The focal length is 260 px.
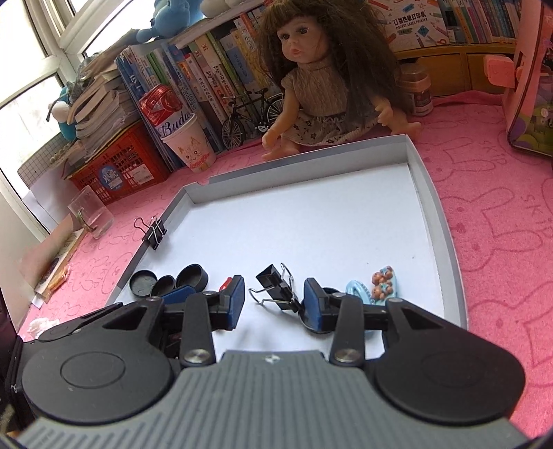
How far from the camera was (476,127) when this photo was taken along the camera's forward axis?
0.240m

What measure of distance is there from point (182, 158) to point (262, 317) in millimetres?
362

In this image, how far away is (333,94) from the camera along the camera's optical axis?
1.008ft

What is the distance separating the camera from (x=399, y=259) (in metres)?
0.173

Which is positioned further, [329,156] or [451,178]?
[329,156]

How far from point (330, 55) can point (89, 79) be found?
2.077 feet

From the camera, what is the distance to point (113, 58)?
0.398 meters

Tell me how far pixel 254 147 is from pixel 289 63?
16.9cm

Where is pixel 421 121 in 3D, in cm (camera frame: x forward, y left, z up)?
(29.7, -20.6, 13.7)

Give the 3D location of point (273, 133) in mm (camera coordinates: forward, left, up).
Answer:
(333, 0, 117)

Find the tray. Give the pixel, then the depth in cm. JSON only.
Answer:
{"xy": [446, 242], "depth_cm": 13.3}

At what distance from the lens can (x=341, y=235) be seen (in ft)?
0.702

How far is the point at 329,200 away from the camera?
0.832 feet

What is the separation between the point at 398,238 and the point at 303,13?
0.885 feet

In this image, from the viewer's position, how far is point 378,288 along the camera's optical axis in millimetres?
152

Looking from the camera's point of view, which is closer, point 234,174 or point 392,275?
point 392,275

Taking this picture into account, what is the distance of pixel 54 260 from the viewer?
497 millimetres

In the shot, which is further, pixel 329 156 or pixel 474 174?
pixel 329 156
